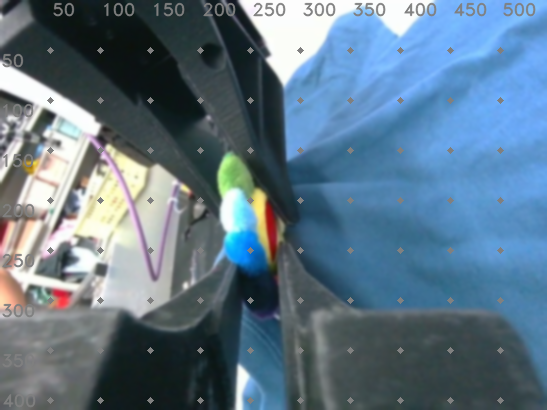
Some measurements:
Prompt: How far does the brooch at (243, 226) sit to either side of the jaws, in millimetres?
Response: left 6 mm

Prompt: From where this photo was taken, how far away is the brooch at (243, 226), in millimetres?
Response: around 124 mm

